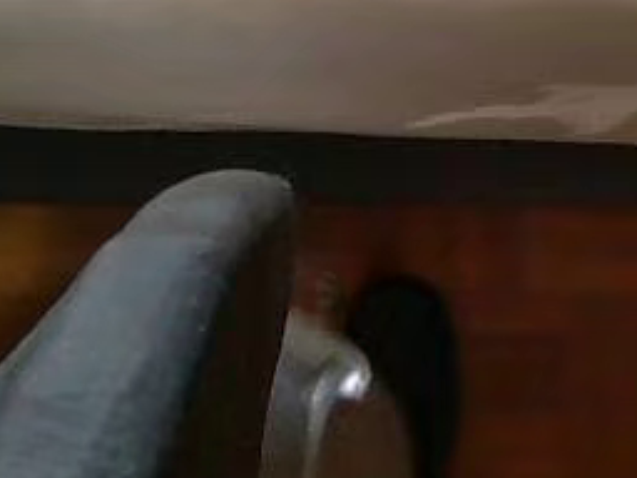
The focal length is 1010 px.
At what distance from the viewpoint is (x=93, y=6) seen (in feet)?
0.971

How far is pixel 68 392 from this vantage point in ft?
0.213

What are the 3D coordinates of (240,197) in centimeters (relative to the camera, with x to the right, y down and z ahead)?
(-0.7, -0.4, 8.8)

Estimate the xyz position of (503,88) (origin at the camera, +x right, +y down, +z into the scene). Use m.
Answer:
(0.058, -0.047, 0.308)

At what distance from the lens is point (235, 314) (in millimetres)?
77

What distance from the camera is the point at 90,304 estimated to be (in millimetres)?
72

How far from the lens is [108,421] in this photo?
6.3 centimetres

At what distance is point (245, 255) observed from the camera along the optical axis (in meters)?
0.081

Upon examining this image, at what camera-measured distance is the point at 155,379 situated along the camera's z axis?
0.217 feet

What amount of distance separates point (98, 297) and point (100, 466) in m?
0.015

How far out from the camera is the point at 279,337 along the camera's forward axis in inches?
3.85

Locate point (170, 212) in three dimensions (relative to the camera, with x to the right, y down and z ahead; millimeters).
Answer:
(-12, -2, 85)

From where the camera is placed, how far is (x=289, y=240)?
10.0 centimetres
